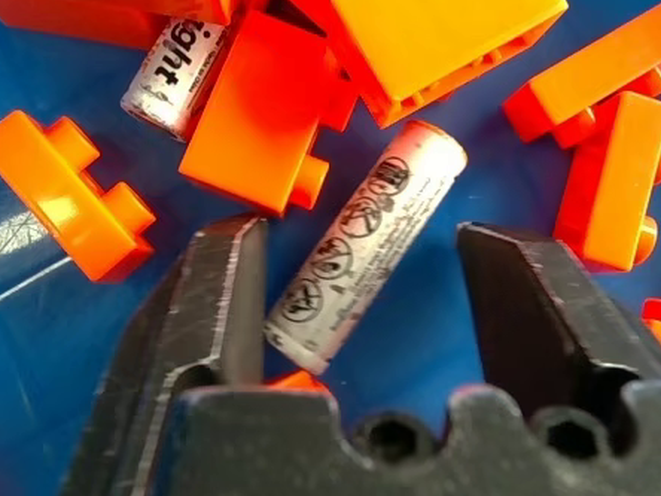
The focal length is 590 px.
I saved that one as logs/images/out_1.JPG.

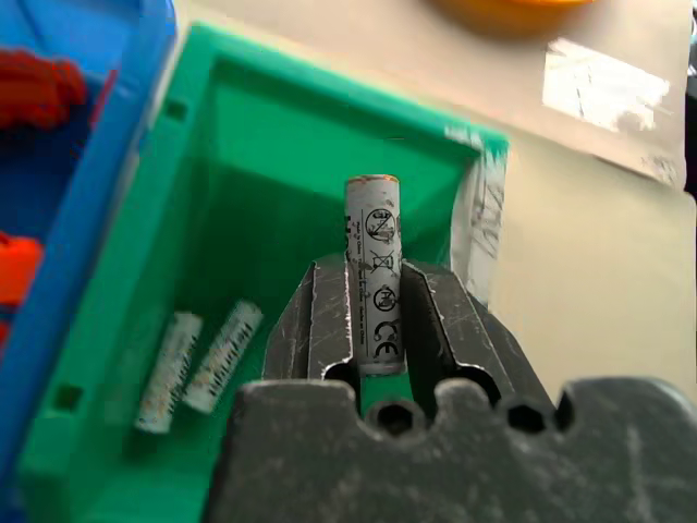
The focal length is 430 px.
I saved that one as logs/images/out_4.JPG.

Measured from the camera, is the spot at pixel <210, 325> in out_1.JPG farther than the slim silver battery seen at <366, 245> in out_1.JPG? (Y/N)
N

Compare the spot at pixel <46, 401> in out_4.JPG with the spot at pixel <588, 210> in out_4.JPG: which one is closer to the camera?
The spot at pixel <46, 401> in out_4.JPG.

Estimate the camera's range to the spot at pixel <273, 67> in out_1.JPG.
The camera is 10.0 centimetres from the spot at pixel <273, 67> in out_1.JPG.

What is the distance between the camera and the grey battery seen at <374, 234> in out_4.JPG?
Estimated at 10.3 centimetres.

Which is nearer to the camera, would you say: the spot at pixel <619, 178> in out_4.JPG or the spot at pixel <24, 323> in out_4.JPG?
I'd say the spot at pixel <24, 323> in out_4.JPG.

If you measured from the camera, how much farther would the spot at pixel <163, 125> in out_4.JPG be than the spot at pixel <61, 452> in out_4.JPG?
Looks like 2.7 centimetres.

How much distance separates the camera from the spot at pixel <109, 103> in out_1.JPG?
Roughly 11.2 centimetres from the viewpoint.

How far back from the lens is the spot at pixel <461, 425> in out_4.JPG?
5.3 centimetres.

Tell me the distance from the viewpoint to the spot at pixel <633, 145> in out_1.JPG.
Its depth is about 10.2 centimetres.

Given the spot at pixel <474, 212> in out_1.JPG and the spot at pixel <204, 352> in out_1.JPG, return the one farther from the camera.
The spot at pixel <474, 212> in out_1.JPG lies farther out.

